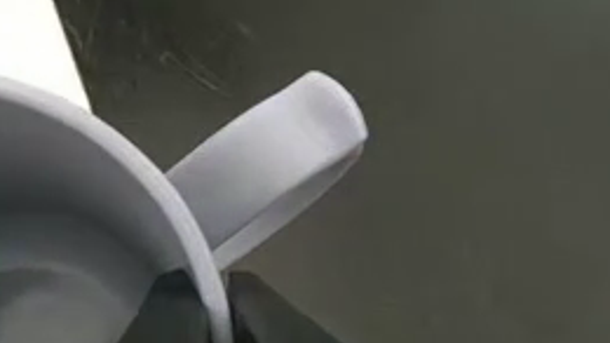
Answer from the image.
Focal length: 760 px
spatial distance the point at (x=590, y=231) to the point at (x=444, y=34) (centimeters) = 11.4
depth diff the point at (x=538, y=123) - the point at (x=55, y=76) (centimeters) = 17.6
farther from lens, the point at (x=48, y=57) or the point at (x=590, y=231) = point at (x=590, y=231)
Distance (the point at (x=55, y=76), the point at (x=458, y=259)) (centimeters) = 21.8
the point at (x=444, y=34) distance from viewpoint (centimeters) = 39.8
the point at (x=458, y=259) distance from lens (centimeters) = 36.6
